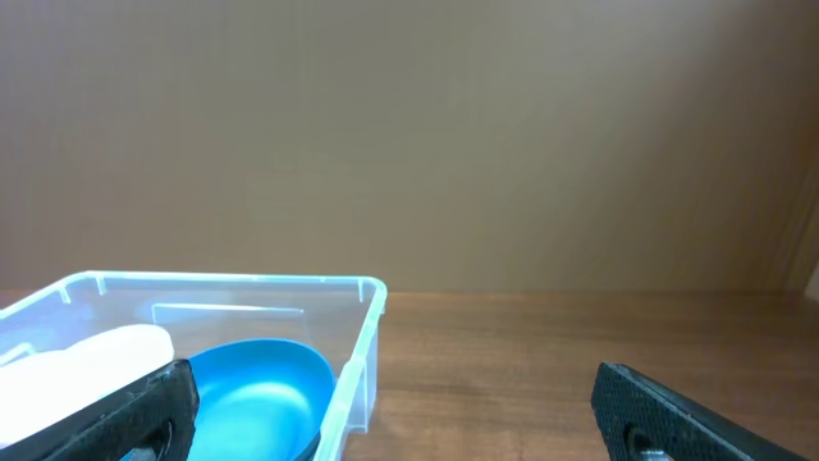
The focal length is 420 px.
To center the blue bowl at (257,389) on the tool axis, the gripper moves 16cm to the left and 26cm down.
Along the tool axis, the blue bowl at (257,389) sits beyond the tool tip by 25cm.
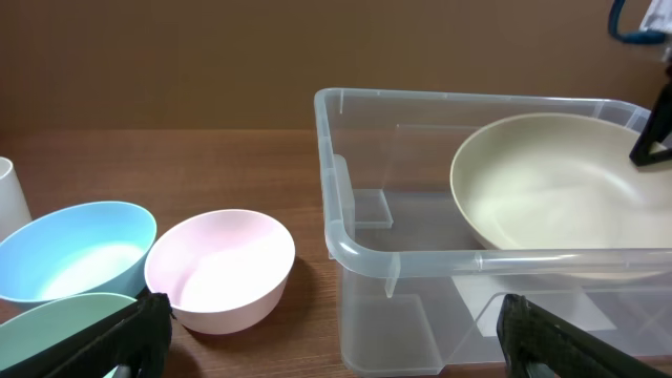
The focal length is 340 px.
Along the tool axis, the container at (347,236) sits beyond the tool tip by 8cm.
